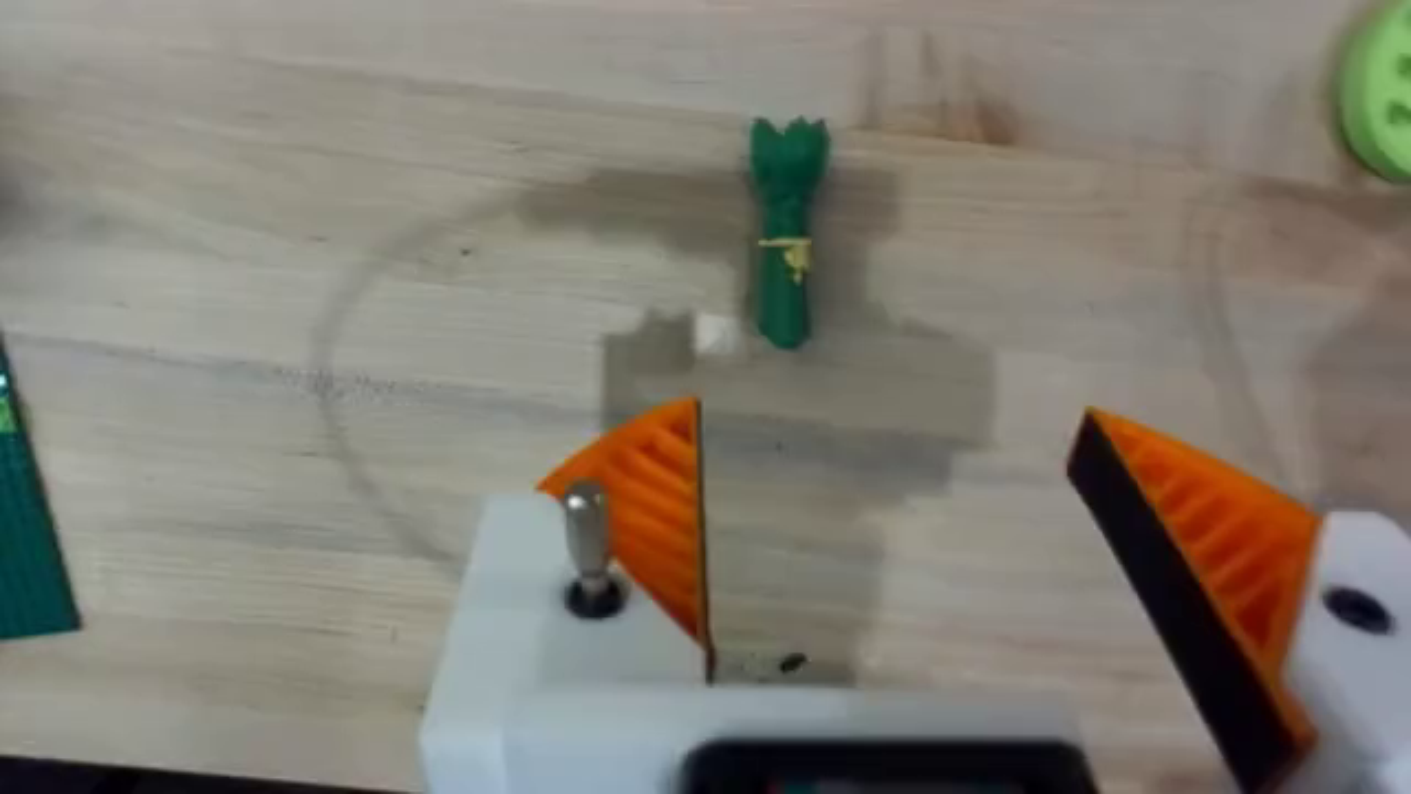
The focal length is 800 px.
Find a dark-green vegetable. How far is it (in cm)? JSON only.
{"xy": [783, 230], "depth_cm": 35.8}
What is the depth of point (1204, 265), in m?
0.38
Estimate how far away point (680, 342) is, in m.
0.39
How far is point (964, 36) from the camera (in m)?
0.36
